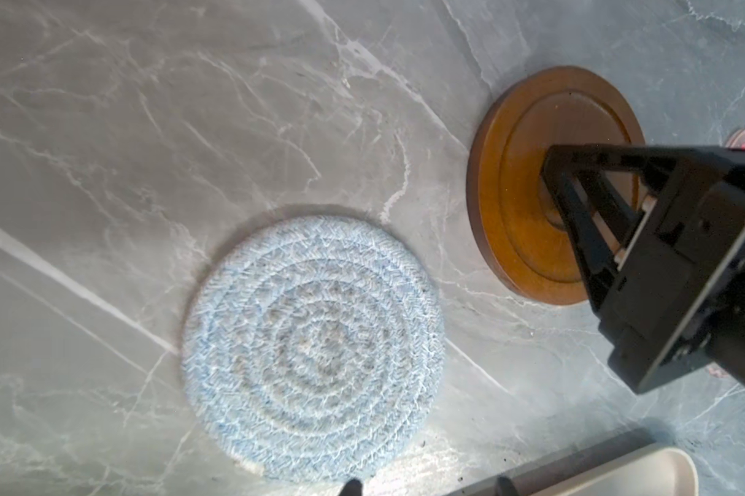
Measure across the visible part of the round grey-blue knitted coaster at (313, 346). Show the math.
Real size ≈ 10.4 cm
Edges: (181, 341), (443, 347)
Apparent size = √((443 − 181)² + (347 − 341)²) = 262 px
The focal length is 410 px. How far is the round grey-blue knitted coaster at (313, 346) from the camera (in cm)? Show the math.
Distance from the camera = focal length × real size / apparent size = 410 × 10.4 / 262 = 16.3 cm
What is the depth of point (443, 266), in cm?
19.4
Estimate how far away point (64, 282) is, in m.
0.14
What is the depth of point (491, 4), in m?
0.19
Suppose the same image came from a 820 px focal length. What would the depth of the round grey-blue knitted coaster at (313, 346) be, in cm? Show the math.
Distance from the camera = focal length × real size / apparent size = 820 × 10.4 / 262 = 32.5 cm
